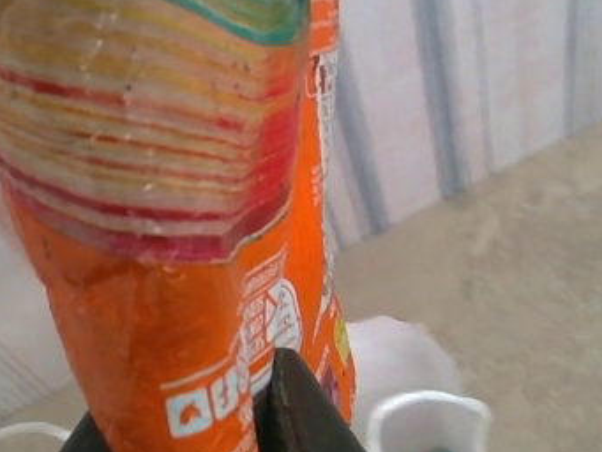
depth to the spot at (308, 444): 3 inches
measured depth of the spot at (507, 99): 25 inches
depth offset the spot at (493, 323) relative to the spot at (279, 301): 20 inches
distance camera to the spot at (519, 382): 23 inches
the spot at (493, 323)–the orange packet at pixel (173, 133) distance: 23 inches
